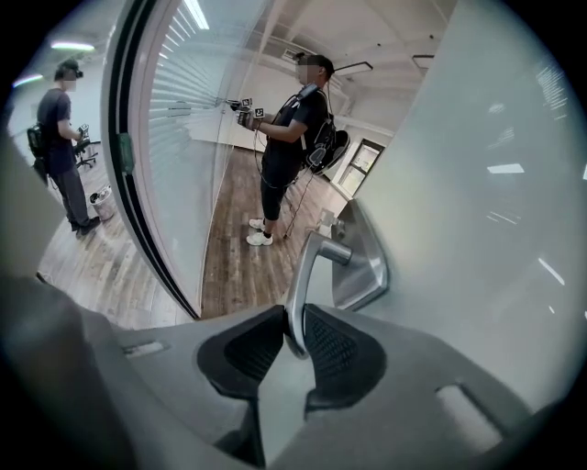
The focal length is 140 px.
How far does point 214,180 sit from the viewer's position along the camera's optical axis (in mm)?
1284

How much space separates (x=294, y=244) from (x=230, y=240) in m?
0.73

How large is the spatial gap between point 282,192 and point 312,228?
41.25 inches

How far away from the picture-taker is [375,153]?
126.51 inches

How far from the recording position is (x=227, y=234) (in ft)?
4.45

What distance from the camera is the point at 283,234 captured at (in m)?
1.71

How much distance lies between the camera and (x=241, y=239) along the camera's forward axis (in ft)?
4.55

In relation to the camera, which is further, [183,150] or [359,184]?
[359,184]

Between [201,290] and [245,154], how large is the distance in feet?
12.22

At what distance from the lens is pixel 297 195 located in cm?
270.0

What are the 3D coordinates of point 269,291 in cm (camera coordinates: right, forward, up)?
(-22.0, 111.4, -47.5)

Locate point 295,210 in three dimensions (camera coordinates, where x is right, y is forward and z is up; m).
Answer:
(0.008, 2.224, 0.397)

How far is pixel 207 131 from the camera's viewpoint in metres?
0.63

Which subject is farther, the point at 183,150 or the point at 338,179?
the point at 338,179

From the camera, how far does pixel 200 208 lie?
849mm

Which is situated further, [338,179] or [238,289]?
[338,179]

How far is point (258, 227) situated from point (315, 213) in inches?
48.15
